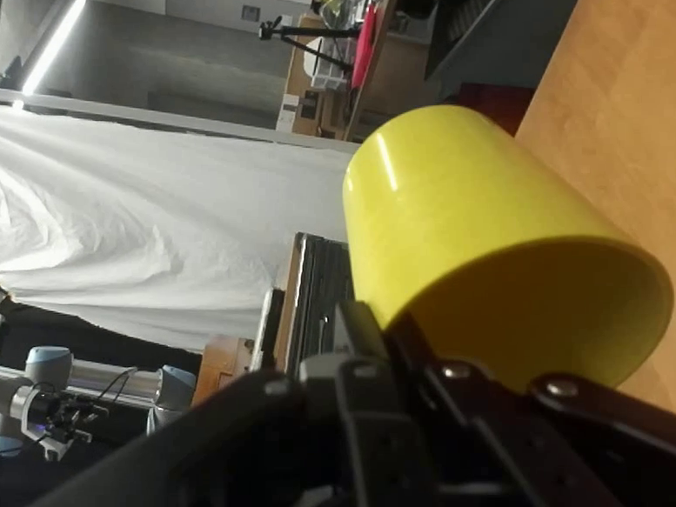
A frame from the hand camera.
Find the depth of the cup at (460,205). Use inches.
6.3 in
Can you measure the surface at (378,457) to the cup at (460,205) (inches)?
3.2 in
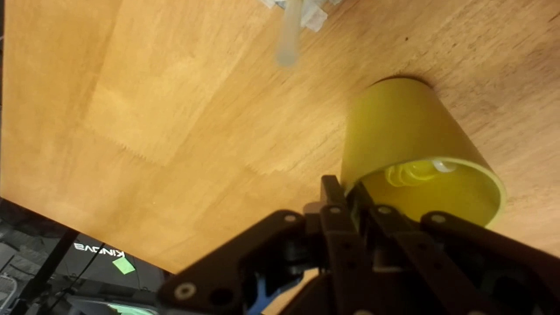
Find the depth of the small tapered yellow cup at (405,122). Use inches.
6.1 in
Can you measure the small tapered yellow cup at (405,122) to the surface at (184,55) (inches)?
5.9 in
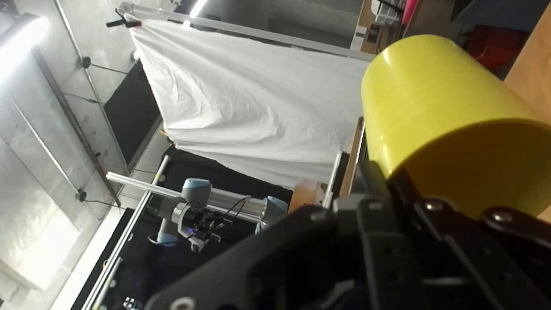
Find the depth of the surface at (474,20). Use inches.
92.1 in
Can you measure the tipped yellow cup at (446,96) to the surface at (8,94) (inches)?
177.9 in
